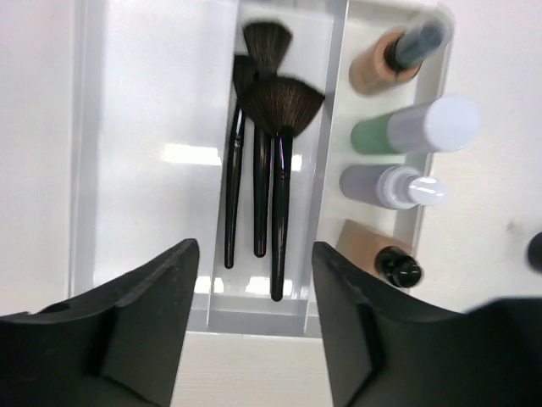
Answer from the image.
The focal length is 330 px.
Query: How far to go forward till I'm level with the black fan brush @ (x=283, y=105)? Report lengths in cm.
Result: 14.6 cm
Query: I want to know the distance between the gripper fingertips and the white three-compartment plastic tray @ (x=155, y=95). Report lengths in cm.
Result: 18.0 cm
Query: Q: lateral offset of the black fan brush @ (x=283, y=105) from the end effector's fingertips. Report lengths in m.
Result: right: 0.017 m
